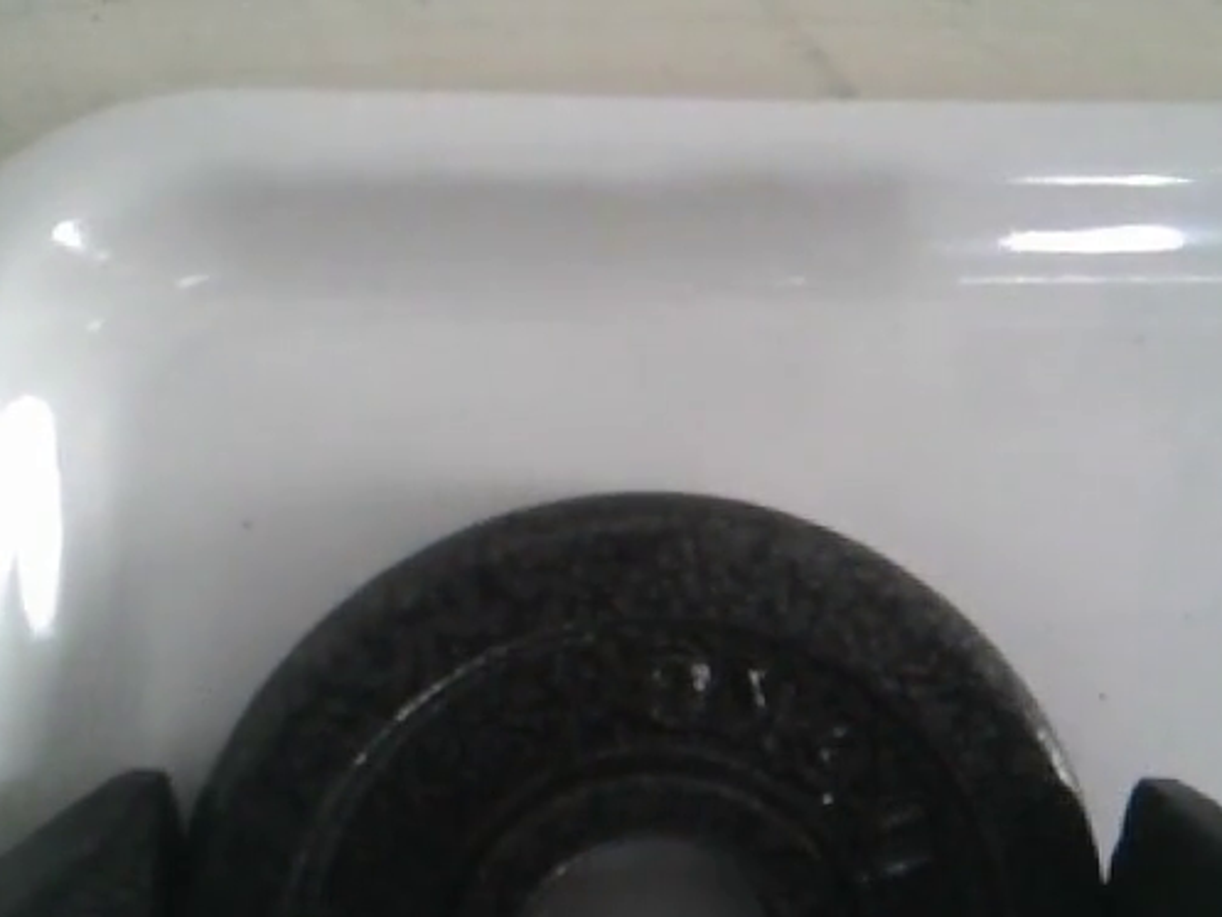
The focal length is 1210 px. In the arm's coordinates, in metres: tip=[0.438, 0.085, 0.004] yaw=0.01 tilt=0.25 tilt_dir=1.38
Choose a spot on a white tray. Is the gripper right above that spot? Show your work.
White tray: at (1105, 362)
Going straight down, the gripper lands at: (657, 861)
Gap right in the image ≈ 0.047 m
Gap up in the image ≈ 0.051 m
Image right, in the arm's axes = (cos(yaw), sin(yaw)) = (cos(0.01), sin(0.01)) = (1.000, 0.010)
Image up, in the arm's axes = (-sin(yaw), cos(yaw)) = (-0.010, 1.000)
Move = gap right × image right + gap up × image up = 0.047 × (1.000, 0.010) + 0.051 × (-0.010, 1.000) = (0.046, 0.051) m
New position = tip + move = (0.438, 0.085) + (0.046, 0.051) = (0.484, 0.136) m
Length of the move = √(0.046² + 0.051²) = 0.069 m
Lined up (within 0.02 m)? 0.069 ≥ 0.02, so no
